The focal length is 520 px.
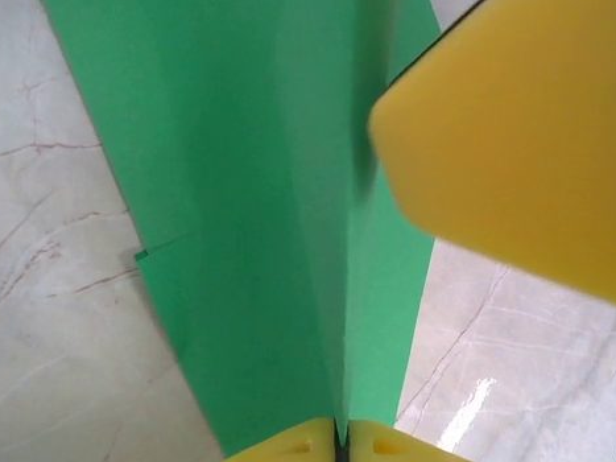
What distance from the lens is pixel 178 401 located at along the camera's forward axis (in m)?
0.09

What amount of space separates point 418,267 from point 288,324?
0.04 m

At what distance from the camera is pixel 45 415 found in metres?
0.08

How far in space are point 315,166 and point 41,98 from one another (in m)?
0.05

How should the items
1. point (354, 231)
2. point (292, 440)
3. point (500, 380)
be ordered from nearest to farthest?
point (292, 440)
point (354, 231)
point (500, 380)

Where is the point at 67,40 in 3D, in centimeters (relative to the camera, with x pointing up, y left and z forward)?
(3.2, 4.0, 9.0)

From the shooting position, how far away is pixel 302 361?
3.88 inches

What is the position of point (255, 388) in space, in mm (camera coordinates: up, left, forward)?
(-30, 10, 97)

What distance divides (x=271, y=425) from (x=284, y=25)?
3.10 inches

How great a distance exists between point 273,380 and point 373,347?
0.085ft

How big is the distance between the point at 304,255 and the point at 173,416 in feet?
0.12

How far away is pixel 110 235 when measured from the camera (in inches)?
3.59

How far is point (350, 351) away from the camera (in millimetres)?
103

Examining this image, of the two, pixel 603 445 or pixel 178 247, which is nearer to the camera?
pixel 178 247

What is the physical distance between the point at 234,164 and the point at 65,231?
3.2 cm

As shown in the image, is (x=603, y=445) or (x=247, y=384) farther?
(x=603, y=445)

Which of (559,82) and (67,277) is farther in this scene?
(67,277)

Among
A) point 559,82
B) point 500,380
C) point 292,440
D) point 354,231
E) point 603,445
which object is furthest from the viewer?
point 603,445

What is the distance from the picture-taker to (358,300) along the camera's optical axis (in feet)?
0.35

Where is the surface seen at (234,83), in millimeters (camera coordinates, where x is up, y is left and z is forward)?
(28, 14, 102)

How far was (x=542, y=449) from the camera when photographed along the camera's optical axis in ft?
0.51

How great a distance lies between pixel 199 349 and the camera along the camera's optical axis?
0.10 meters

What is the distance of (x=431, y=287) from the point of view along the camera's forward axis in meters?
0.13
